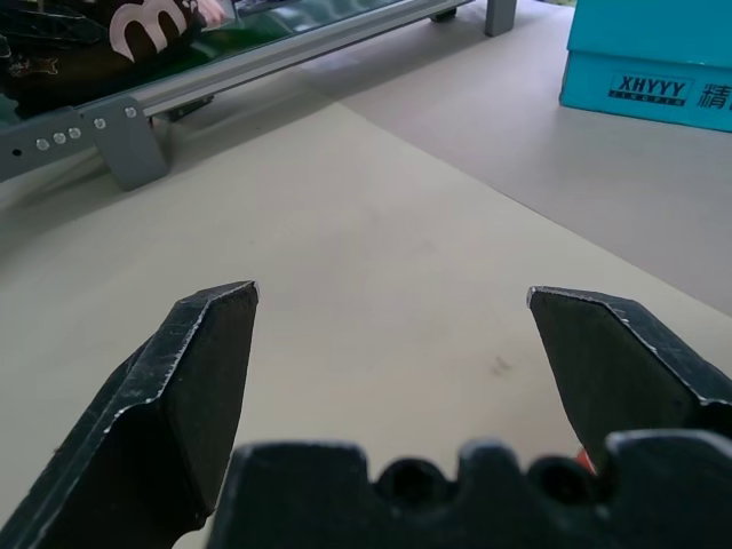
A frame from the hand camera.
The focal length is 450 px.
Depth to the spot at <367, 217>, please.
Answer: Roughly 11.8 in.
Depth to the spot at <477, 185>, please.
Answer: Roughly 12.5 in.
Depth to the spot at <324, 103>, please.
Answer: Roughly 17.2 in.
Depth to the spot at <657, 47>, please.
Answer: Roughly 12.8 in.
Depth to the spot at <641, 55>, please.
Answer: Roughly 13.1 in.
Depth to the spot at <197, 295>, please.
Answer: Roughly 3.2 in.
